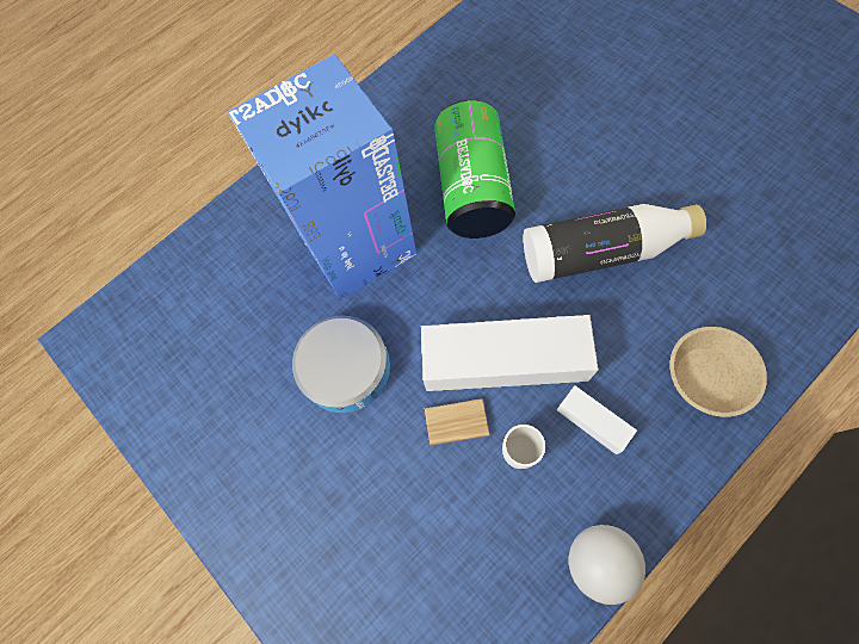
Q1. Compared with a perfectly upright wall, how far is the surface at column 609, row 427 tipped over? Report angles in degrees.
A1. 90 deg.

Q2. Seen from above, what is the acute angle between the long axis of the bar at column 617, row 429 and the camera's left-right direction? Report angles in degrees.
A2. 39 deg.

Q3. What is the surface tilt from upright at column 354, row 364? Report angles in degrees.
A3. 90 deg.

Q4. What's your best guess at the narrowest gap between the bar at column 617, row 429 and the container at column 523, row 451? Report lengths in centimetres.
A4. 3.3 cm.

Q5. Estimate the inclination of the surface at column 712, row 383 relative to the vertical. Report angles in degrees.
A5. 90 deg.

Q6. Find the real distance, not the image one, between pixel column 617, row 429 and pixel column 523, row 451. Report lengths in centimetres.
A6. 8.2 cm.

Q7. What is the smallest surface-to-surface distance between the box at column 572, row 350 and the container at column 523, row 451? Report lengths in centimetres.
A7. 4.2 cm.

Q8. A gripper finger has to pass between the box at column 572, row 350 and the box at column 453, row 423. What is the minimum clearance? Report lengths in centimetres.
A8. 1.2 cm.

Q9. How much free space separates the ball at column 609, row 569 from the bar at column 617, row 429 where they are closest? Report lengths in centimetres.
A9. 6.1 cm.

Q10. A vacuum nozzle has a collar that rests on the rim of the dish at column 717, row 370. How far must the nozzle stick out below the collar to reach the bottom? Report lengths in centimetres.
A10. 2.1 cm.

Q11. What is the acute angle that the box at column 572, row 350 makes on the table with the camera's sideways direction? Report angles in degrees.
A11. 3 deg.

